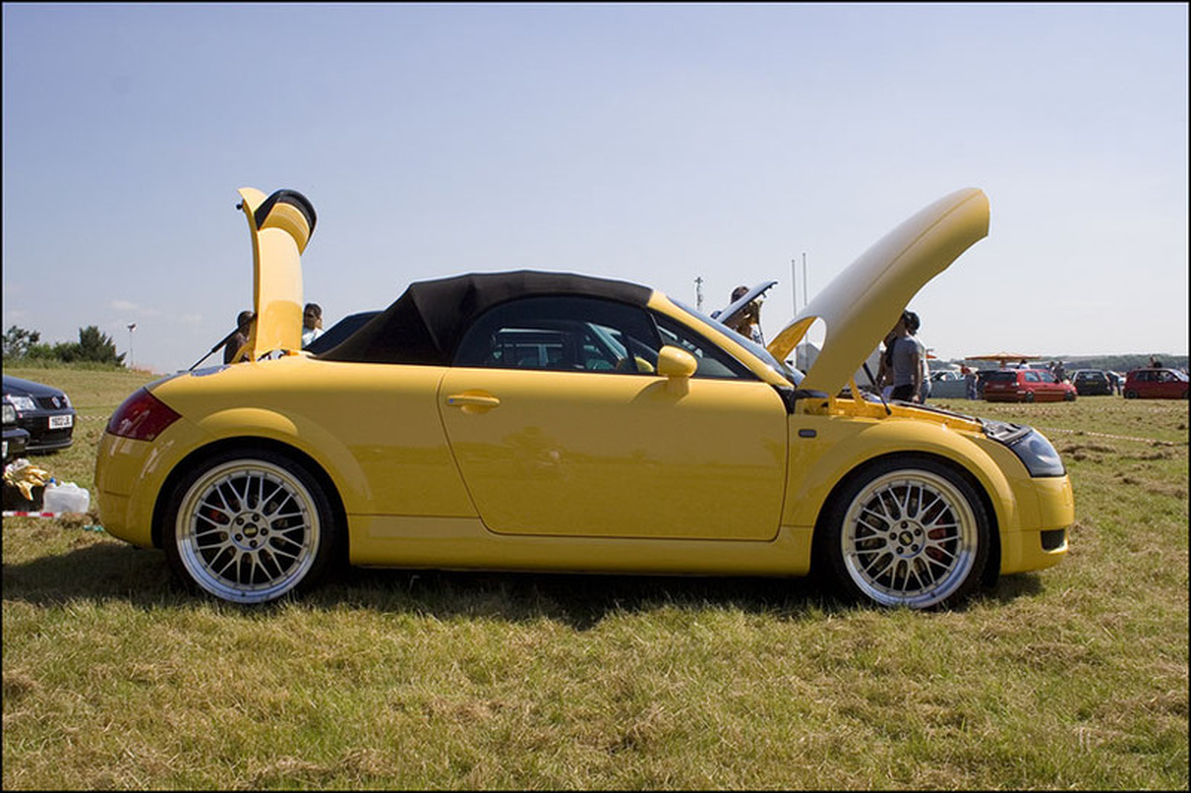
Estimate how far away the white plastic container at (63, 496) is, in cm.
474.2
